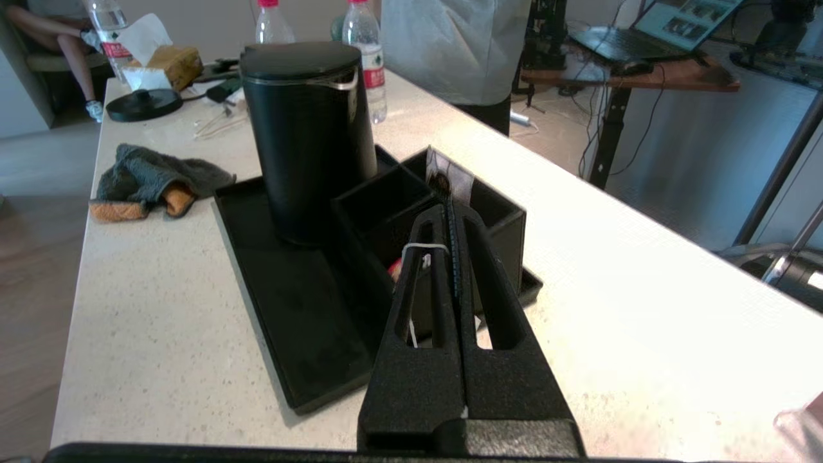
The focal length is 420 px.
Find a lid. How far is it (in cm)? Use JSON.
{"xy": [304, 60], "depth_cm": 39.2}
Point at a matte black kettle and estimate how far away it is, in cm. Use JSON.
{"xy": [304, 87], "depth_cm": 36.3}
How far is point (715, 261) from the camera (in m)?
0.417
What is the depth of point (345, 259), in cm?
43.0
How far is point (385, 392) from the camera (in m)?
0.070
